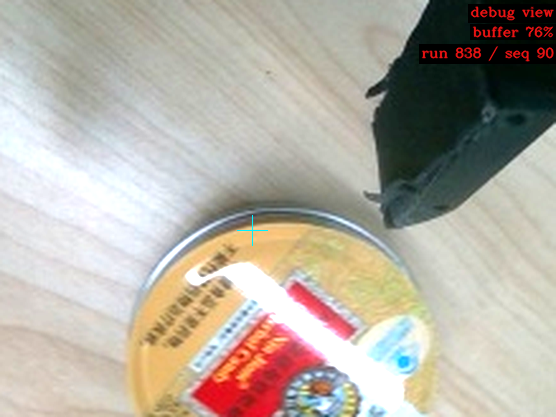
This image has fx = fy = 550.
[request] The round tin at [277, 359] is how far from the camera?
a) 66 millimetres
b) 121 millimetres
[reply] b)
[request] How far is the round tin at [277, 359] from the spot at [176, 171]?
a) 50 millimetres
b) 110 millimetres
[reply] a)
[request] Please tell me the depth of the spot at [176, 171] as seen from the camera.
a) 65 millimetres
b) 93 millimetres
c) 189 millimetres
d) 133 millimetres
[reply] d)
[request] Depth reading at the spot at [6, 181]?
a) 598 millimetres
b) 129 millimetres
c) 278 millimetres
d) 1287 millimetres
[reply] b)
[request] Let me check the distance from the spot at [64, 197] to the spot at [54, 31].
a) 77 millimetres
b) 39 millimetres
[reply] b)
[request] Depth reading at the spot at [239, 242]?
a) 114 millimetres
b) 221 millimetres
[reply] a)
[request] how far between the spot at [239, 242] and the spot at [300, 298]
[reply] 18 millimetres
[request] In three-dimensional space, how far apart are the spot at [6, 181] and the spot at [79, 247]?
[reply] 24 millimetres
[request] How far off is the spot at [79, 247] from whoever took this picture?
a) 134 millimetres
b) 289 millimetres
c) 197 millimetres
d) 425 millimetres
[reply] a)
